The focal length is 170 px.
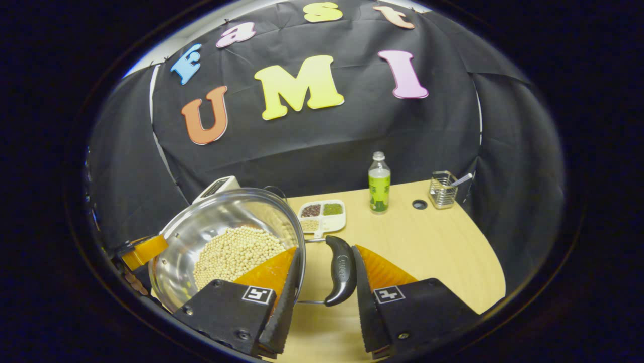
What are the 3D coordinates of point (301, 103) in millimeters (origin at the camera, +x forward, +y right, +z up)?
(599, -92, 396)

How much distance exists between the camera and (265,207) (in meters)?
0.217

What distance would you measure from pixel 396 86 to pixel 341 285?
761 mm

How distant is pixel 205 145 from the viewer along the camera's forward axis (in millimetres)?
623

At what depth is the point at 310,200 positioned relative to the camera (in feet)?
2.045

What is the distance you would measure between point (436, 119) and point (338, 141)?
0.498 metres

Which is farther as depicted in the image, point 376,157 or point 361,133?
point 361,133

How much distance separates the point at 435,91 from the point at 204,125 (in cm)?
111.3

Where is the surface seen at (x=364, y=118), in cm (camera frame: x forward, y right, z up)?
(60.8, 17.2, 32.0)

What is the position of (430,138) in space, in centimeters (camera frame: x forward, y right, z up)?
(61.1, 50.7, 25.0)

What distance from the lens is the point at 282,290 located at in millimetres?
73

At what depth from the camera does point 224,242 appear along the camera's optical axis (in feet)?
0.695

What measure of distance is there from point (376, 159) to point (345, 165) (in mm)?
304

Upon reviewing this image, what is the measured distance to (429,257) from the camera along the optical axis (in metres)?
0.293

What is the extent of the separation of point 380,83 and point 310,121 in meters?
0.364

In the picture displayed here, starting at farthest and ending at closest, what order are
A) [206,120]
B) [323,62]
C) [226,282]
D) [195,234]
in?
[206,120], [323,62], [195,234], [226,282]

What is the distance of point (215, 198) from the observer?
236 millimetres

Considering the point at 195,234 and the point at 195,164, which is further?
the point at 195,164

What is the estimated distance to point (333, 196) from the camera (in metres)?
0.628

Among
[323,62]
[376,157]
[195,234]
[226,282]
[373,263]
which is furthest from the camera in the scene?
[323,62]

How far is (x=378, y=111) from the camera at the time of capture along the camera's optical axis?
58.5cm

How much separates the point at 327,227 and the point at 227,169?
59.2 cm
